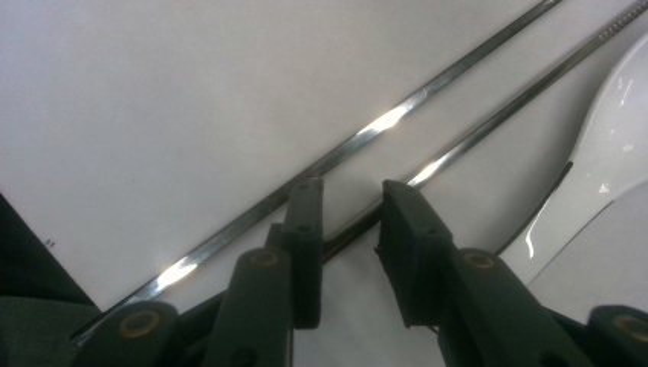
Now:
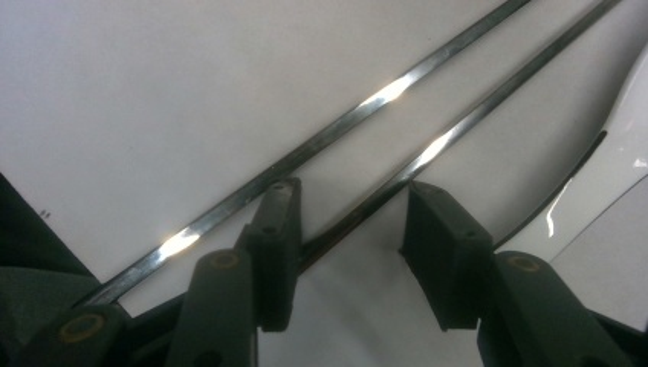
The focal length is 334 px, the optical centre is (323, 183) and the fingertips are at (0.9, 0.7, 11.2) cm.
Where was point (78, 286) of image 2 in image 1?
[77, 315]
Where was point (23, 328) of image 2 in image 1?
[16, 357]
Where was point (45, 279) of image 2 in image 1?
[43, 308]
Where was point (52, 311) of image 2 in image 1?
[46, 340]
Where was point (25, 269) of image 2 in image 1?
[23, 299]
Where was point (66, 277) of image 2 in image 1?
[65, 306]
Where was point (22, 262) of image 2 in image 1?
[19, 291]
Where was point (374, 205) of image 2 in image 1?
[367, 222]
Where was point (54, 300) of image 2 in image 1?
[50, 329]
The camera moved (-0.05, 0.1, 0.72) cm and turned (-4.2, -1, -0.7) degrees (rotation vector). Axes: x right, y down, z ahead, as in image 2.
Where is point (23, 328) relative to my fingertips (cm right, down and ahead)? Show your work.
Match in image 1: (16, 357)
Lens distortion: small, but the parallax is too slight for a reliable depth
Depth by eye ≈ 16.8 cm
Right of the camera = (x − centre x) × depth ÷ focal length = (23 − 323) × 16.8 ÷ 334 = -15.1 cm
Down from the camera = (y − centre y) × depth ÷ focal length = (328 − 183) × 16.8 ÷ 334 = 7.3 cm
From the fingertips = (right, down, depth) − fingertips = (-15.1, 7.3, 16.8) − (0.9, 0.7, 11.2) = (-16.0, 6.6, 5.6) cm
Between the fingers? no
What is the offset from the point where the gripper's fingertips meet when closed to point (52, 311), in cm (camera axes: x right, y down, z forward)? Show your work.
Match in image 1: (46, 340)
Lens distortion: small
Without the rotation = (46, 340) rotated by (4.2, 1, 0.7) degrees = (62, 306)
Parallax in x = 62 − 52 = 10 px
Pixels from centre = 62 − 323 = -261 px
Depth = (focal length × move right − pixels from centre × move ahead) ÷ parallax = (334 × (-0.05) − (-261) × 0.72) ÷ 10 = (-16.7 − (-187.92)) ÷ 10 = 171.22 ÷ 10 = 17.1 cm
Right of the camera = (x − centre x) × depth ÷ focal length = (52 − 323) × 17.1 ÷ 334 = -13.9 cm
Down from the camera = (y − centre y) × depth ÷ focal length = (311 − 183) × 17.1 ÷ 334 = 6.6 cm
From the fingertips = (right, down, depth) − fingertips = (-13.9, 6.6, 17.1) − (0.9, 0.7, 11.2) = (-14.8, 5.9, 5.9) cm
Between the fingers? no
